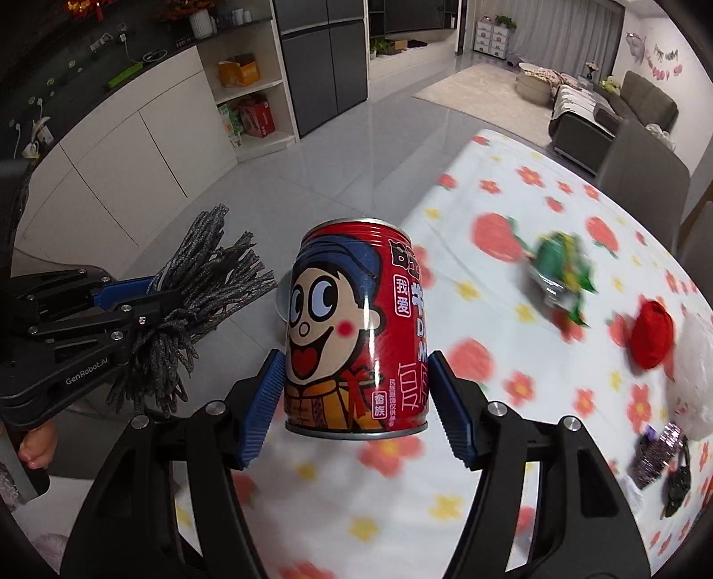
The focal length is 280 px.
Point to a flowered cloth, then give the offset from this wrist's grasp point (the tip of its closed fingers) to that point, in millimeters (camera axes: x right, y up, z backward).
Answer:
[416,486], offset (50, -134, -55)

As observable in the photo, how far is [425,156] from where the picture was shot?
1553 mm

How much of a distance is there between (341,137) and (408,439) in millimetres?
1898

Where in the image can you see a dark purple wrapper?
[655,454]

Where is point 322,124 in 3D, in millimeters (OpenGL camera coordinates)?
(-253, 1222, -1812)

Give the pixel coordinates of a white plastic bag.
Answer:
[695, 370]

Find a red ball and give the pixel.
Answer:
(651, 334)

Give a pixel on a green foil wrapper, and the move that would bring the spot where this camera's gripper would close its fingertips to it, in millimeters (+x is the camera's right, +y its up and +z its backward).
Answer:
[562, 276], offset (209, 46, -94)

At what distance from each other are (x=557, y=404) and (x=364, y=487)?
0.204m

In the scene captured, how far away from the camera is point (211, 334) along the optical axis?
3.445ft

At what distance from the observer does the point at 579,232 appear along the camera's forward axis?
30.6 cm

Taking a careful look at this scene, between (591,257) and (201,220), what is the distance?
46.1 cm

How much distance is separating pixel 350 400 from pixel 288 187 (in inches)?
60.74

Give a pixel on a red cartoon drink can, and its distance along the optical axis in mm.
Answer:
(357,330), 93 mm

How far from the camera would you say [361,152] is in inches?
62.57

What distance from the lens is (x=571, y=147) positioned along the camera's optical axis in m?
1.459

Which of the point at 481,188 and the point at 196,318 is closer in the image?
the point at 196,318

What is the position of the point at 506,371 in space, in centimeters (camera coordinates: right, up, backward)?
(14.5, -8.2, -22.8)

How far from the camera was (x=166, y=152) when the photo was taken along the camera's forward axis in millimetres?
1140

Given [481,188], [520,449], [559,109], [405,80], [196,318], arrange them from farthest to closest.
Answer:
[405,80], [559,109], [481,188], [196,318], [520,449]

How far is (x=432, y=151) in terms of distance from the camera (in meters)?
1.585

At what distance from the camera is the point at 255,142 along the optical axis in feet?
5.416

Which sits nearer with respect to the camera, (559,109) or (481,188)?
(481,188)
